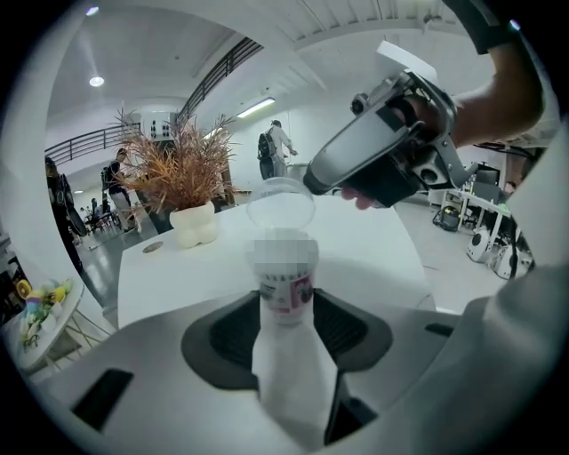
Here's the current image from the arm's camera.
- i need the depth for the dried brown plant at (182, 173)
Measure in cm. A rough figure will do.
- 18 cm
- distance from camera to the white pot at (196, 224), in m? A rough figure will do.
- 0.24 m
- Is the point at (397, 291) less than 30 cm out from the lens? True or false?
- true
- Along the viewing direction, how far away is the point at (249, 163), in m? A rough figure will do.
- 3.81 m
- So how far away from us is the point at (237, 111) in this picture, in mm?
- 2901 mm
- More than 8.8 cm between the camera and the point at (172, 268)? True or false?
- true
